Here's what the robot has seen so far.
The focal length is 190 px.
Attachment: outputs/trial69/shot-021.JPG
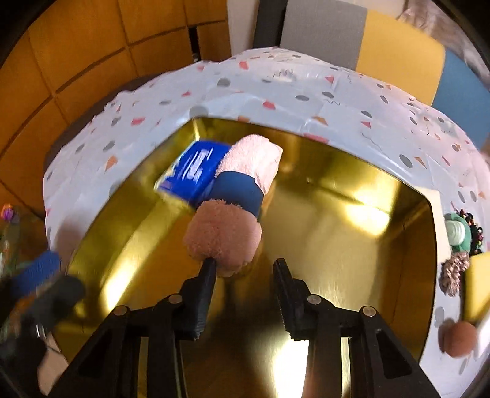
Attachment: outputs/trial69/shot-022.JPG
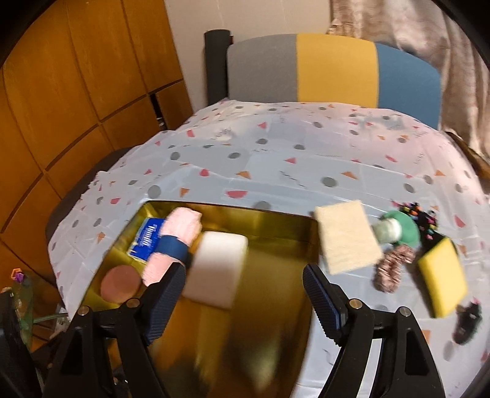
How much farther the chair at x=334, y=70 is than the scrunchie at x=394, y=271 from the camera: 395 mm.
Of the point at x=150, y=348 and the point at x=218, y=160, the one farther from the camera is the point at x=218, y=160.
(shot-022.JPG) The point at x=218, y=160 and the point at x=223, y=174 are 65 mm apart.
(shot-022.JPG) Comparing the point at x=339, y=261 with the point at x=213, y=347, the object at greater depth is the point at x=339, y=261.
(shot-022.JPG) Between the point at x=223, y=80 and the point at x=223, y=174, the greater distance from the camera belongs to the point at x=223, y=80.
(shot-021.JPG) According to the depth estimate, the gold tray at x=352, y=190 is 172 mm from the camera.
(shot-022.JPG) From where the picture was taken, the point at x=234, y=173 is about 376 mm away.
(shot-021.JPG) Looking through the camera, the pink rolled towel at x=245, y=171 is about 148 mm away.
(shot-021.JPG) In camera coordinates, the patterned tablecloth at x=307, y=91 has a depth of 326 mm.
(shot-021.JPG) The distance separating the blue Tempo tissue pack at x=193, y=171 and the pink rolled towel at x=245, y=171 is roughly 52 mm.
